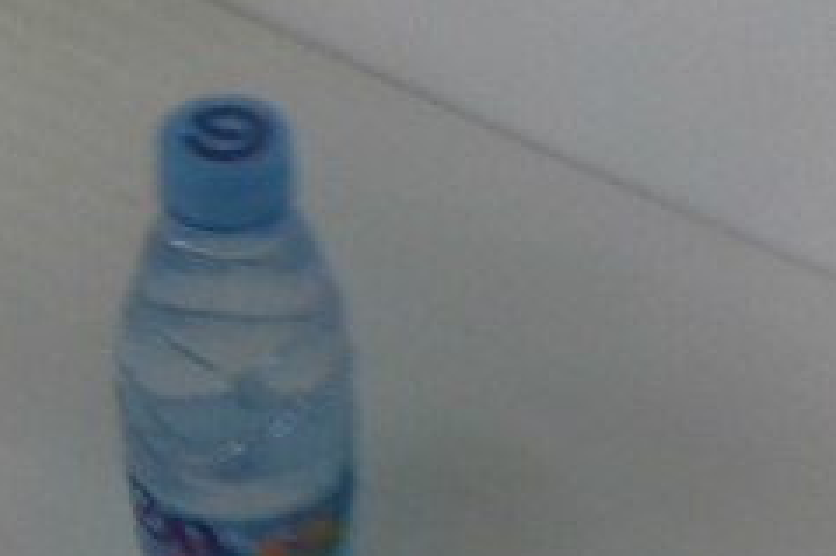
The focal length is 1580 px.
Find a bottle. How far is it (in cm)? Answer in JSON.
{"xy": [232, 316], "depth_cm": 37.6}
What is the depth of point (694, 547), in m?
0.500
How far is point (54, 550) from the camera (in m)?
0.490
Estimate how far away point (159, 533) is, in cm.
44.5
